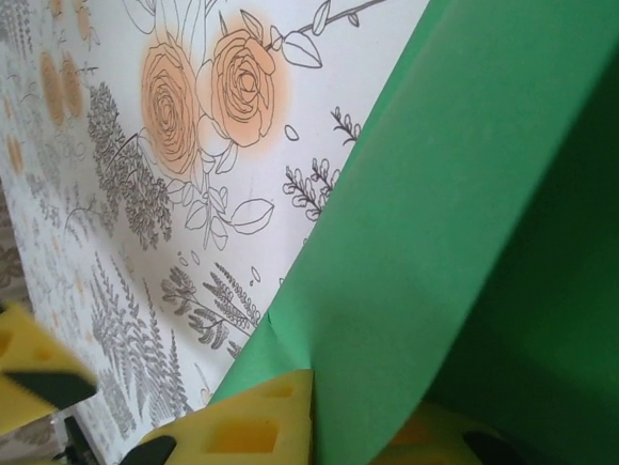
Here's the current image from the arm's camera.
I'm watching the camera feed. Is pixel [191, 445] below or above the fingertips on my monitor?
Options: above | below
below

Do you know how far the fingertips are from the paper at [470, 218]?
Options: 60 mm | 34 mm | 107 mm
60 mm

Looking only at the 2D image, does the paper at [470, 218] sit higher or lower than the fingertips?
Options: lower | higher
higher

